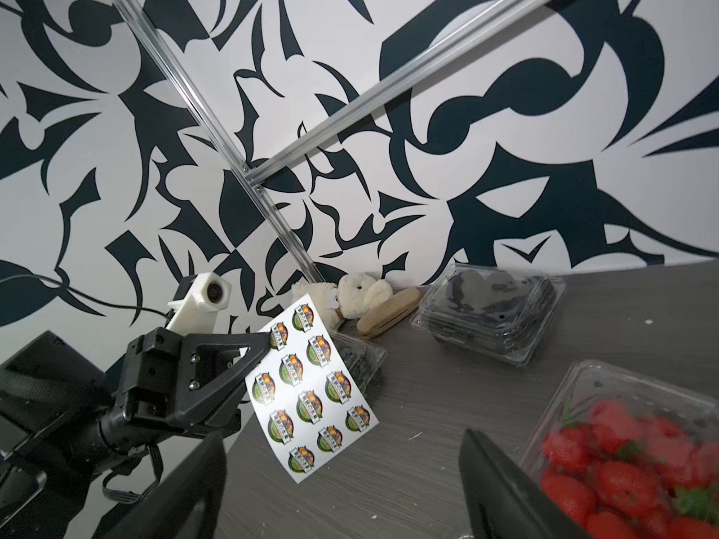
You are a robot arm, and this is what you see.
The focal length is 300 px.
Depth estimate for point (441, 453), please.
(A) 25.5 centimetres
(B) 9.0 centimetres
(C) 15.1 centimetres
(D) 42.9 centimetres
D
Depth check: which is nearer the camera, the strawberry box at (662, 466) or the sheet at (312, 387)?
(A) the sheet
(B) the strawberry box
A
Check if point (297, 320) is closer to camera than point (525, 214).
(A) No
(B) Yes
B
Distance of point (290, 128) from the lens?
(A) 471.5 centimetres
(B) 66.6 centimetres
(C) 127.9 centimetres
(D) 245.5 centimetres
B
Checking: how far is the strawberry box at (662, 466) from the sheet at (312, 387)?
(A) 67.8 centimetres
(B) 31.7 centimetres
B
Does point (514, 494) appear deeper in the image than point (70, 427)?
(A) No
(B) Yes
A
